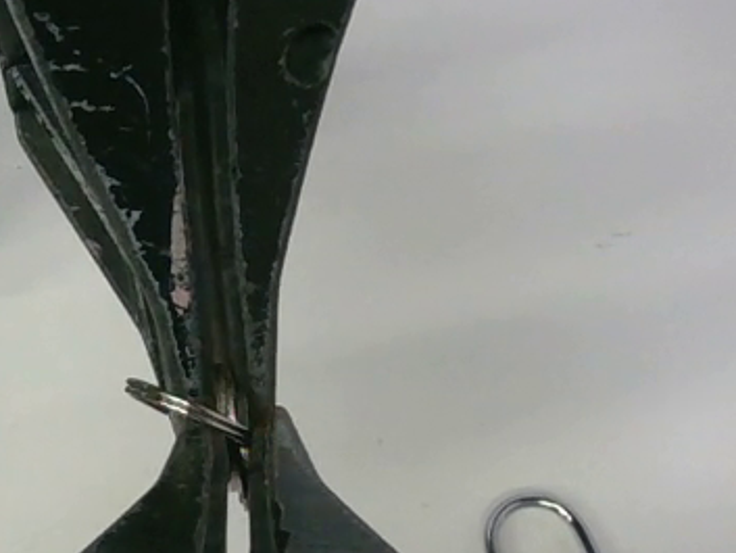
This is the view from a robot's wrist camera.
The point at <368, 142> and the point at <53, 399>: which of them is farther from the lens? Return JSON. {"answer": "point at <368, 142>"}
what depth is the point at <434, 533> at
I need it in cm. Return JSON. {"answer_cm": 47.6}
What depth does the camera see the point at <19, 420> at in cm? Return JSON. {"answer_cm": 49.5}
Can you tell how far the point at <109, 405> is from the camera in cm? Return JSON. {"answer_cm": 50.6}
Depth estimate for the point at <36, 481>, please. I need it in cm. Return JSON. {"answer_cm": 47.4}
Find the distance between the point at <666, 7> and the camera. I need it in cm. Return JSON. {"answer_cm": 74.6}
